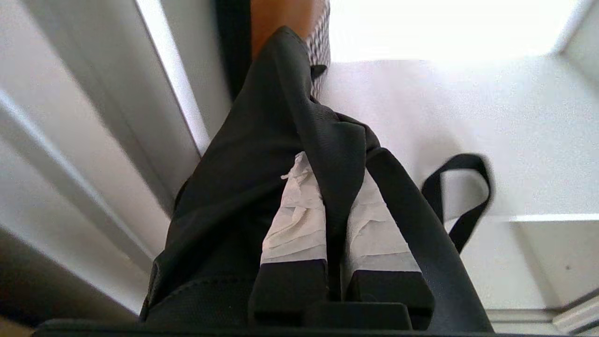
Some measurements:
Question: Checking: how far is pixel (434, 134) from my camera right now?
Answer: ~63.4 cm

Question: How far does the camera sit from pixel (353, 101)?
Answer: ~73.6 cm

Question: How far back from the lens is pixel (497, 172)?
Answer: ~55.2 cm

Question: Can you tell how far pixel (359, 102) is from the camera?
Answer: ~73.3 cm

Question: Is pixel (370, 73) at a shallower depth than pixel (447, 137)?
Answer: no

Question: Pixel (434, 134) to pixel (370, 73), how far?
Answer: ~26.7 cm

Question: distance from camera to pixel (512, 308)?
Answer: ~79.9 cm

